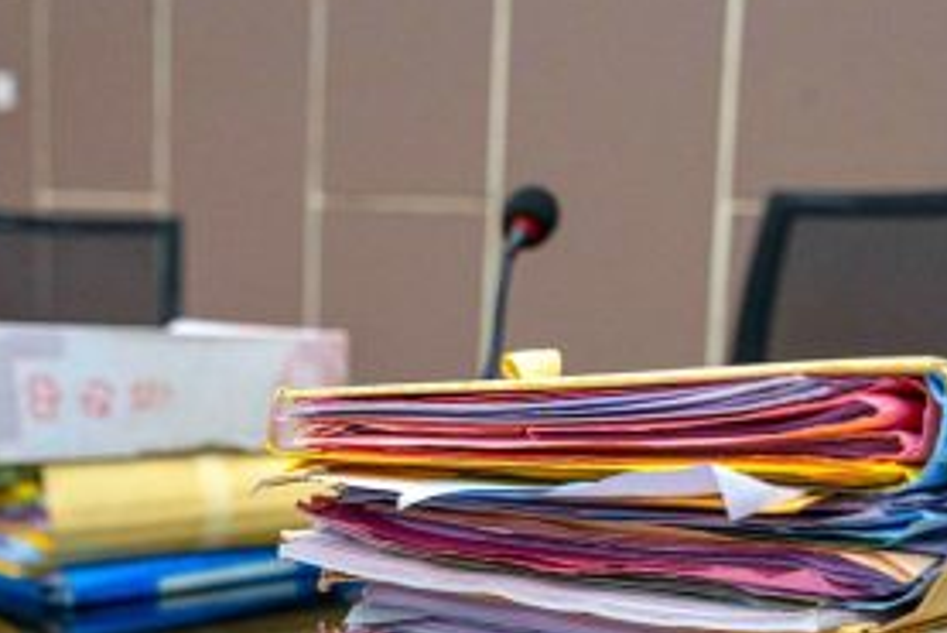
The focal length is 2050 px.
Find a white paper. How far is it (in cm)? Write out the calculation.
Location: (555, 593)
Endpoints: (282, 552), (863, 621)
Apparent span = sqrt((863 - 282)^2 + (621 - 552)^2) = 585 px
True span ≈ 20.9 cm
Distance from the camera = focal length * true span / apparent span = 2050 * 20.9 / 585 = 73.2 cm
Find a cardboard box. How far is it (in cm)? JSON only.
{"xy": [70, 388], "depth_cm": 127.3}
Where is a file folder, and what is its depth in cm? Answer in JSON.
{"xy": [784, 484], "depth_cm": 68.2}
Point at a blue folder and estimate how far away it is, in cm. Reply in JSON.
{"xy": [124, 590], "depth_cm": 130.5}
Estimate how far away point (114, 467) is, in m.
1.309
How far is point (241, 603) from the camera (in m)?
1.373
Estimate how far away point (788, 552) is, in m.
0.687
